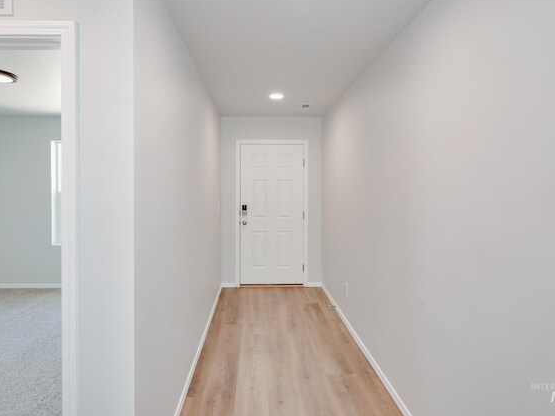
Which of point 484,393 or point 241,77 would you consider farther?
point 241,77

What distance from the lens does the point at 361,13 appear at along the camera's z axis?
183 centimetres

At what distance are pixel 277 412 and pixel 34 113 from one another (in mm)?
4787

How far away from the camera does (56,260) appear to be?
15.5ft

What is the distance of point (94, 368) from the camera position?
1.35 m

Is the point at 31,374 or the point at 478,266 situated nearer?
the point at 478,266

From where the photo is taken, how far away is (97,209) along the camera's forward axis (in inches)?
52.3

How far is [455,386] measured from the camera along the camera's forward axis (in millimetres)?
1469

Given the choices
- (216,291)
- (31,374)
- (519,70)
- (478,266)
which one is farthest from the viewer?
(216,291)

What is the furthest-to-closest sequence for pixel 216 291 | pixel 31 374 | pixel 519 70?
pixel 216 291
pixel 31 374
pixel 519 70

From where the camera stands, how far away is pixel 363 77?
9.11 ft

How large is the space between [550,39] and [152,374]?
6.70ft

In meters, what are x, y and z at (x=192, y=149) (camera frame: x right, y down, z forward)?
(-0.66, -0.45, 2.51)

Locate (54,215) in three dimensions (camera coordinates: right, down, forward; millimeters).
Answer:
(-3222, 108, 4740)

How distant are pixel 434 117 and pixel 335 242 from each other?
2.31 metres

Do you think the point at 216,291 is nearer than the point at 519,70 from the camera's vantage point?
No

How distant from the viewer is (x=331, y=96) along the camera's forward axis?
139 inches

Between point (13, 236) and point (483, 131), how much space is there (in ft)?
18.9

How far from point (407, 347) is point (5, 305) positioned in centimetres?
459

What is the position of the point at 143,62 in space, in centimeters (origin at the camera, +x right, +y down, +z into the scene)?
(-59, -64, 143)

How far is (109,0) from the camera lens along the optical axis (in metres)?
1.32

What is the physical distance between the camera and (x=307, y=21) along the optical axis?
1931mm

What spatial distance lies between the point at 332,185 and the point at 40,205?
4.13 m
